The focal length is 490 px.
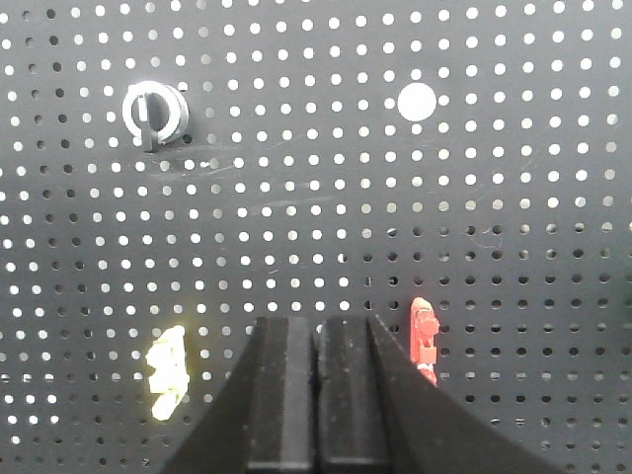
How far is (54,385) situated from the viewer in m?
0.350

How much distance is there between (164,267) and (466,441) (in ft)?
0.954

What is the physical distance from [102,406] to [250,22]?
28.2 cm

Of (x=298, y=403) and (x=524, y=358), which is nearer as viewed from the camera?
(x=298, y=403)

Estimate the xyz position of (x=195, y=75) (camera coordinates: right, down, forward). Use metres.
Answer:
(-0.077, -0.094, 0.314)

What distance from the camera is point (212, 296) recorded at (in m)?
0.331

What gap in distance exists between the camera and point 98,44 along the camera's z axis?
12.44 inches

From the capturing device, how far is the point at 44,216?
13.13 inches

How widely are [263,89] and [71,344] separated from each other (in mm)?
220

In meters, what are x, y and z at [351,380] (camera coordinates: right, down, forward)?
(0.007, 0.029, 0.090)

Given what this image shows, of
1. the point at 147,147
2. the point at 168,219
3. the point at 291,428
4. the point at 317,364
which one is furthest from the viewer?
the point at 168,219

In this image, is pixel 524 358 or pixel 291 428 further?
pixel 524 358

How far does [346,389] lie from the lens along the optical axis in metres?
0.088

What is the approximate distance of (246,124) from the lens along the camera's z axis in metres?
0.315

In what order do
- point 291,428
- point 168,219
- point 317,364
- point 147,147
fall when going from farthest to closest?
point 168,219, point 147,147, point 317,364, point 291,428

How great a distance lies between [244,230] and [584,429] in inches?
10.17

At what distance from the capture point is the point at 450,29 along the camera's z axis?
297 millimetres

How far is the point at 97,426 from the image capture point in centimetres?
35.2

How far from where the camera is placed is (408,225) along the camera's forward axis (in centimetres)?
31.3

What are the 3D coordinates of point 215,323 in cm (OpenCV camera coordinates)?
(-6.8, 6.9, 33.3)

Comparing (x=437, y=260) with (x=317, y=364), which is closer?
(x=317, y=364)

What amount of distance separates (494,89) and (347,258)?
13.8 centimetres

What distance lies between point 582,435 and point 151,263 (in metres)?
0.308
